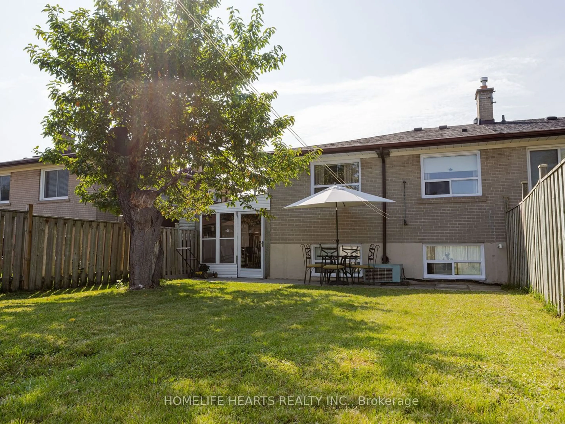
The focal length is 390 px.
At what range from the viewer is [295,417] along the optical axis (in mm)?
2176

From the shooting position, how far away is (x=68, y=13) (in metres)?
8.44

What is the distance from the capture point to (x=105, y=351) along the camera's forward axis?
3555mm

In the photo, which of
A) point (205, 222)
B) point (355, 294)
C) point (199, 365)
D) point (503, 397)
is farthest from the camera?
point (205, 222)

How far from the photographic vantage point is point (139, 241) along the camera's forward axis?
9.15 metres

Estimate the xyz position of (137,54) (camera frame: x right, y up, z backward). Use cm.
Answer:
(-312, 338, -841)

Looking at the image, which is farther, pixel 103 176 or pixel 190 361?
pixel 103 176

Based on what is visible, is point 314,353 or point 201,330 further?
point 201,330

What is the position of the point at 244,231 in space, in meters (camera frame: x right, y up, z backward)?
(-1.38, -0.70, -14.07)

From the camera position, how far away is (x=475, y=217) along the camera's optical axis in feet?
36.5

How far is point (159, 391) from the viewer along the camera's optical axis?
102 inches

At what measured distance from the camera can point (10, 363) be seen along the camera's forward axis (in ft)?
10.4

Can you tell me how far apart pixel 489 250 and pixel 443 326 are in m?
7.51

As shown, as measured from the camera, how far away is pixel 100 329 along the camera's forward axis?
14.6 ft

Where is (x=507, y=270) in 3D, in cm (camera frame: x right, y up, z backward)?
(623, -163, -1058)

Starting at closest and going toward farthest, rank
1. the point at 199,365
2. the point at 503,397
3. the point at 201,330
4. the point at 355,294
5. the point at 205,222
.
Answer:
1. the point at 503,397
2. the point at 199,365
3. the point at 201,330
4. the point at 355,294
5. the point at 205,222

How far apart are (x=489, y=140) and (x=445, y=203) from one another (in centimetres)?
216

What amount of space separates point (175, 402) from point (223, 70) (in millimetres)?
8076

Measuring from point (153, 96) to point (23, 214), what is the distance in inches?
153

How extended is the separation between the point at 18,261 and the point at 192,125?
187 inches

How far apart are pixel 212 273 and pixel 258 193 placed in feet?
11.7

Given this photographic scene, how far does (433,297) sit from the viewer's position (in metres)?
7.51

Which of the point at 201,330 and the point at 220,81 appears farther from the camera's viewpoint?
the point at 220,81
